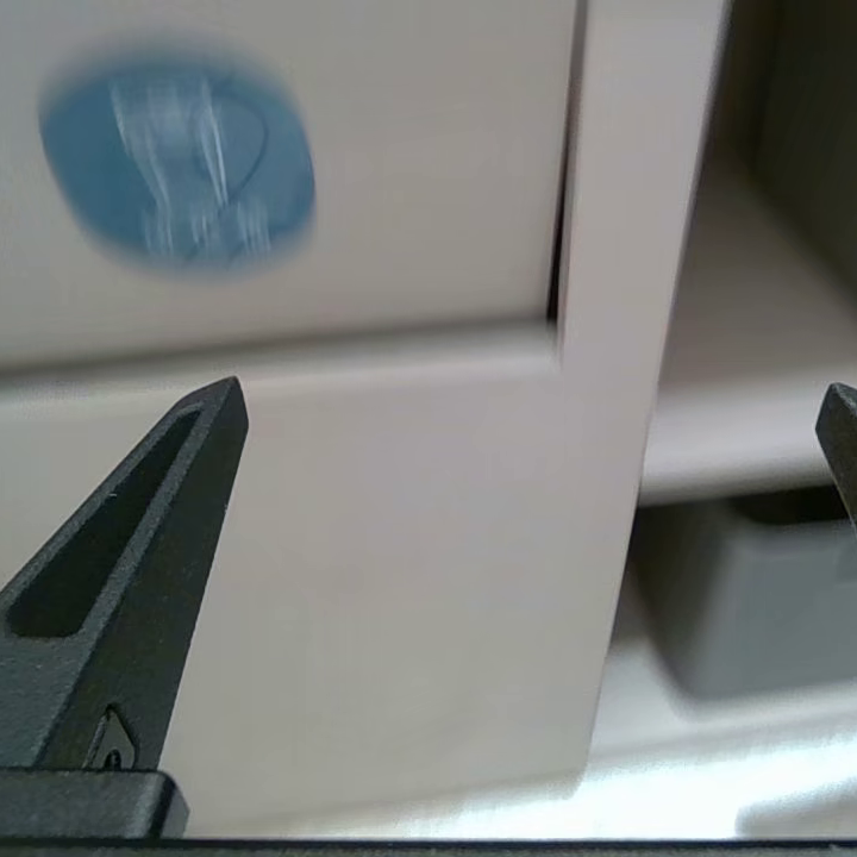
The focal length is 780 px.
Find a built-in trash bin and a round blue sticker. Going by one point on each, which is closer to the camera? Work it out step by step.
Built-in trash bin: pixel (751, 569), depth ≈ 59.0 cm
Round blue sticker: pixel (169, 132), depth ≈ 28.7 cm
Depths: 28.7 < 59.0
Answer: round blue sticker
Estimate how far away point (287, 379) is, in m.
0.37
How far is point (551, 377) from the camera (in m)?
0.39
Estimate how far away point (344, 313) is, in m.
0.36
